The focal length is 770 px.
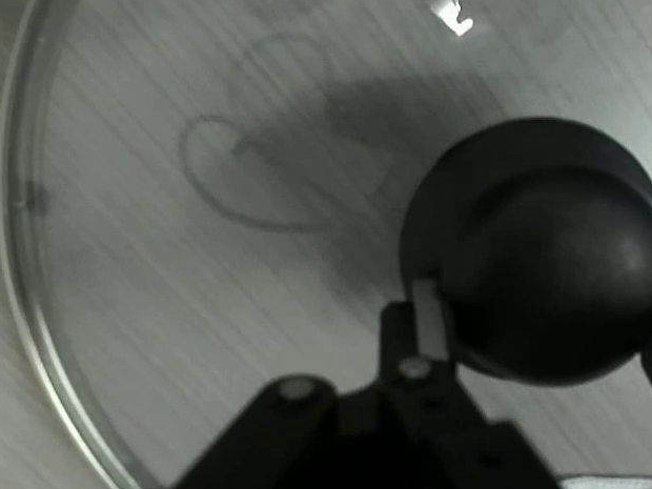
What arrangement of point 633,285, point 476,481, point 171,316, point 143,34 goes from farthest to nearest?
point 171,316, point 143,34, point 633,285, point 476,481

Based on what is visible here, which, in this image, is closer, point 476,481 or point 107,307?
point 476,481

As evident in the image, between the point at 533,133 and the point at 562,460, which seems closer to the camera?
the point at 533,133

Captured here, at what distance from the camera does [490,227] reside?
150mm

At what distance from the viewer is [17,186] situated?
0.680 ft

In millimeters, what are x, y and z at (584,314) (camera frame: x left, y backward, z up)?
(-51, -148, -14)

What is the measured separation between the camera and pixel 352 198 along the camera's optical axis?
0.208m

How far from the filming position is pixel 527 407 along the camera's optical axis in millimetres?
222

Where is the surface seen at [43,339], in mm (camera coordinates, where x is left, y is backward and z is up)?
(76, -218, -26)

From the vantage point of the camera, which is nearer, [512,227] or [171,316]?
[512,227]

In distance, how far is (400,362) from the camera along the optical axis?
127mm

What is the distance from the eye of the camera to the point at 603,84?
0.199 metres

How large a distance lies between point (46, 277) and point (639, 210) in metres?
0.152

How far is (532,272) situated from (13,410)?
154 mm

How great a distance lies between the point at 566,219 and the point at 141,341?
0.126m

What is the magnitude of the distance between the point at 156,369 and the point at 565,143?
129mm

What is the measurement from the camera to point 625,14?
0.635 feet

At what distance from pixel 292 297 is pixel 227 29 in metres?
0.073

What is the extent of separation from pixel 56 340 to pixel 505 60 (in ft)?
0.467

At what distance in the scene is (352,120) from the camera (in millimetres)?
202

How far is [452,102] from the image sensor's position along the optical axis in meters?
0.201

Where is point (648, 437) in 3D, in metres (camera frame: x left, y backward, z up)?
(-0.098, -0.225, -0.059)

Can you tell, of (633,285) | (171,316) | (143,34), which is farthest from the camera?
(171,316)
